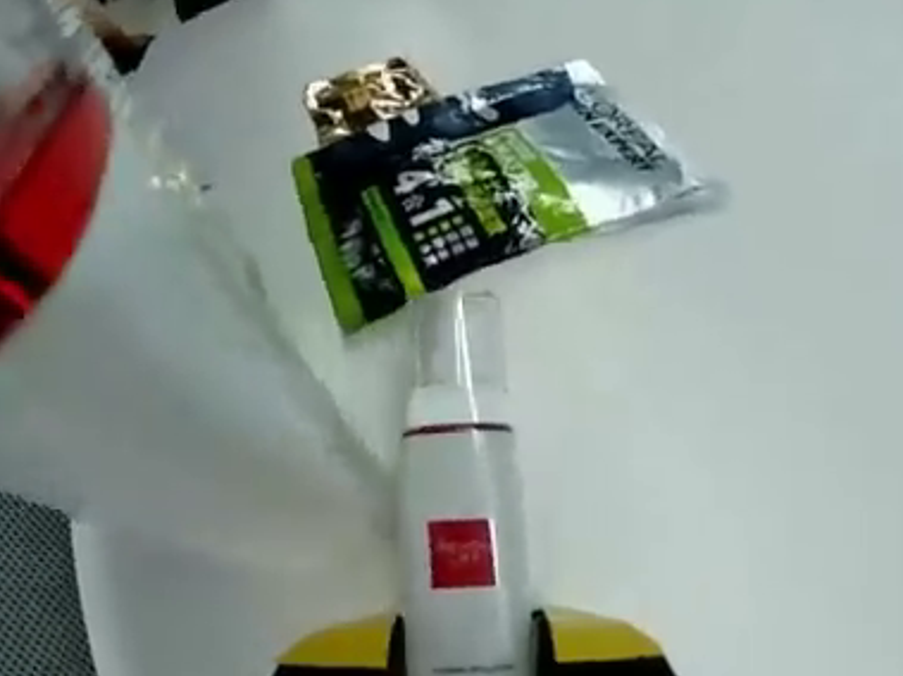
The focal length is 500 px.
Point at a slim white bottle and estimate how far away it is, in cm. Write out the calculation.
Location: (465, 539)
Opposite edges: (401, 532), (523, 525)
Size in the image = sqrt((523 - 401)**2 + (532 - 525)**2) = 122 px
True size ~ 2.8 cm
Distance = focal length * true size / size in the image = 500 * 2.8 / 122 = 11.5 cm
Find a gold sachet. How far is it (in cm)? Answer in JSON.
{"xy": [358, 94], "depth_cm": 22.8}
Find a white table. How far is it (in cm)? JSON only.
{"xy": [863, 372], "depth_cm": 13.8}
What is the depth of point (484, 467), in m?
0.115
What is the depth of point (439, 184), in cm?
18.4
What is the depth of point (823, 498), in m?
0.124
